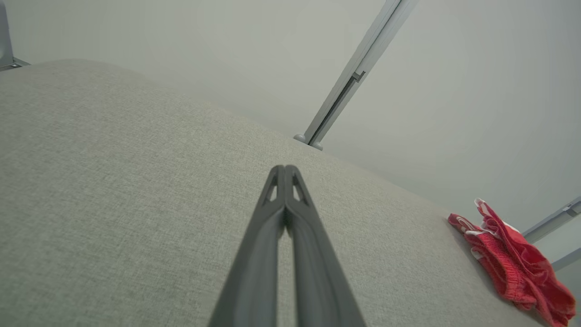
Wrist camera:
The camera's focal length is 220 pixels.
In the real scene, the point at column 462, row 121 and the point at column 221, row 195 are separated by 32 inches, point to point.
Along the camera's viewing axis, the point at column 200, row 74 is 28 inches out.
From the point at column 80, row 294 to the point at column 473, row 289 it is 17 inches.
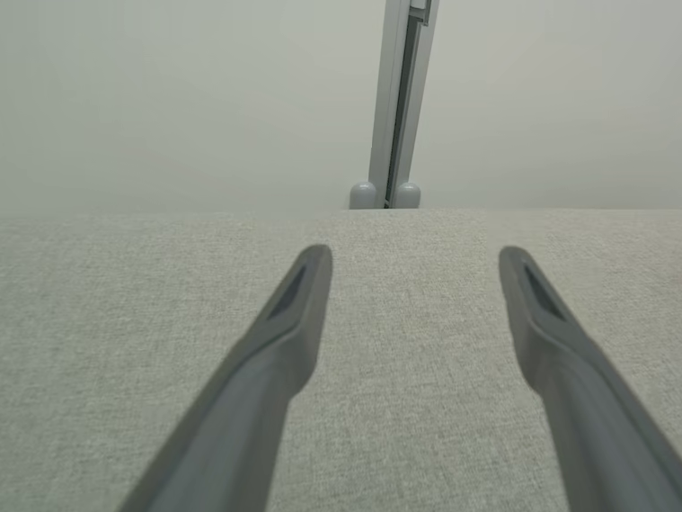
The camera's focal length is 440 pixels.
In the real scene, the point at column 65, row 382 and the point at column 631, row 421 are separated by 9 inches, point to point.
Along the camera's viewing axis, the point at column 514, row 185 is 28 inches out.
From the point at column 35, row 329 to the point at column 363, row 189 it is 20 inches.
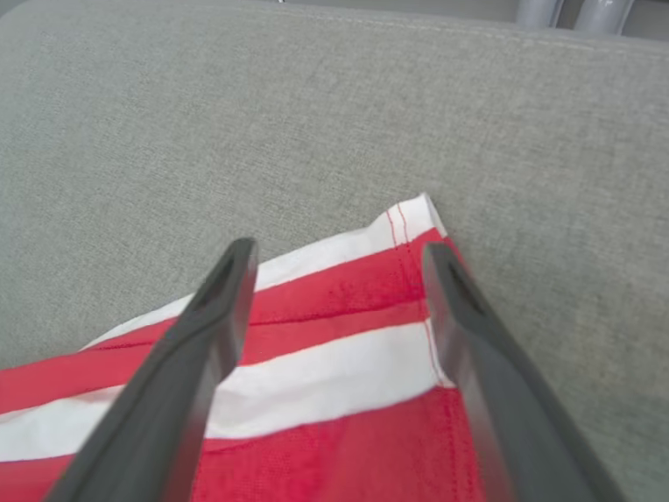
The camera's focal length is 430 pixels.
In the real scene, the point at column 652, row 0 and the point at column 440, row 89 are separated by 18 inches, point to point.
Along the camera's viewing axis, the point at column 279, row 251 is 9 inches out.
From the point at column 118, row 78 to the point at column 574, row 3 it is 20 inches.
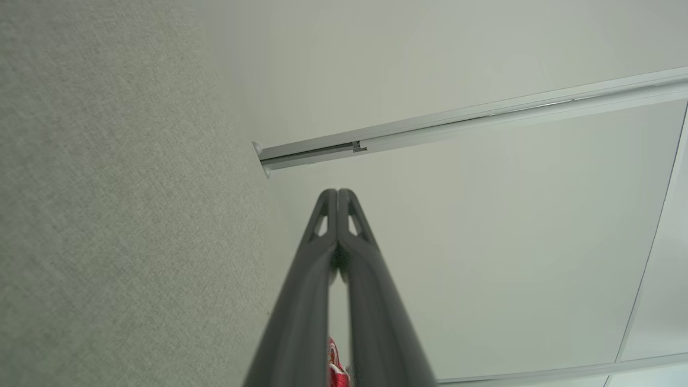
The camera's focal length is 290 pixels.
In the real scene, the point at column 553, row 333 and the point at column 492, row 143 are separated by 32 inches, point to point.
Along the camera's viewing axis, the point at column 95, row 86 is 7 inches out.
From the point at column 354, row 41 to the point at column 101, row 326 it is 25 inches.
